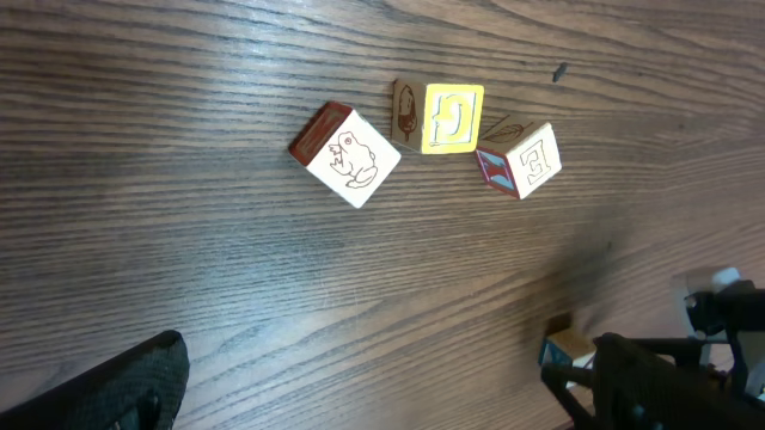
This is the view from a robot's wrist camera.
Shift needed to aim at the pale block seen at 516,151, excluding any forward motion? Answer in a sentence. To point right at the pale block seen at 516,151, I need to shift 67 mm right and 16 mm up.
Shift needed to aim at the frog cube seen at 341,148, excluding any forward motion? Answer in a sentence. You point straight at the frog cube seen at 341,148 after moving 16 mm left and 29 mm up.
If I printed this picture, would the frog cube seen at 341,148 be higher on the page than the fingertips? Yes.
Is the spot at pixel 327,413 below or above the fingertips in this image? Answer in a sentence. The spot at pixel 327,413 appears below the fingertips in the image.
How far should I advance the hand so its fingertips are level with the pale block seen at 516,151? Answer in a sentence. Depth-wise, along the approach, the pale block seen at 516,151 lies in front of the fingers by 117 mm.
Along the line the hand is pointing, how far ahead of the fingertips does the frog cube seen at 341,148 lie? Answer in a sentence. Ignoring sideways offset, the frog cube seen at 341,148 is ahead of the fingertips along the tool axis by 78 mm.
